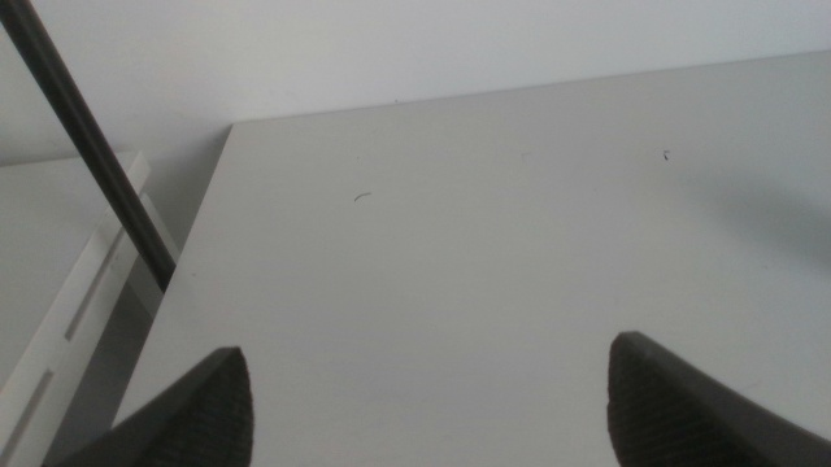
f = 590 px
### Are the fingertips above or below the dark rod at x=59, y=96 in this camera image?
below

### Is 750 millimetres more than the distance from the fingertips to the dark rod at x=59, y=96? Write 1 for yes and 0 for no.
1

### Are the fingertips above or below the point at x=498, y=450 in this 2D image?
above

